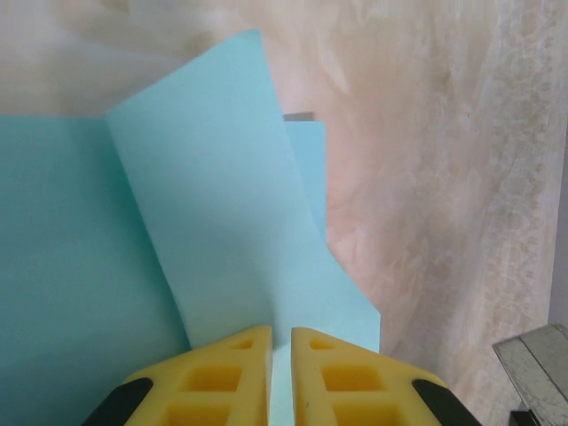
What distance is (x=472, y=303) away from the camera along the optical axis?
9.14 inches

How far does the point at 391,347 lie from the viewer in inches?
6.08

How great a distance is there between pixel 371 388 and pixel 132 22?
85 millimetres

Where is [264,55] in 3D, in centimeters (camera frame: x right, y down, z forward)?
(-0.3, -3.7, 8.1)

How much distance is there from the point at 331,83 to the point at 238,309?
7.1cm

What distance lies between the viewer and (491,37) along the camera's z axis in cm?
20.2

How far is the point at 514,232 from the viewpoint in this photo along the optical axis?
0.959ft

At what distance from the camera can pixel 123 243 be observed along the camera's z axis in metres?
0.067

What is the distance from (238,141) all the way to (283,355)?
0.199 ft

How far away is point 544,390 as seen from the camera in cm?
9.6

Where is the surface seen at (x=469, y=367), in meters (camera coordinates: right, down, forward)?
(0.136, 0.108, 0.245)

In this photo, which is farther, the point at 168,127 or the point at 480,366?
the point at 480,366

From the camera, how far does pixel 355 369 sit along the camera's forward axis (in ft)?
0.231

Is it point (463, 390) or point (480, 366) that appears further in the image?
point (480, 366)

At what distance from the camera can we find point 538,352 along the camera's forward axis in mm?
107

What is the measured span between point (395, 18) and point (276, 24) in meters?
0.063

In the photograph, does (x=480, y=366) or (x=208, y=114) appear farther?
(x=480, y=366)

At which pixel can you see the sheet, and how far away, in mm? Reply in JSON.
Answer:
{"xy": [222, 195], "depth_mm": 78}
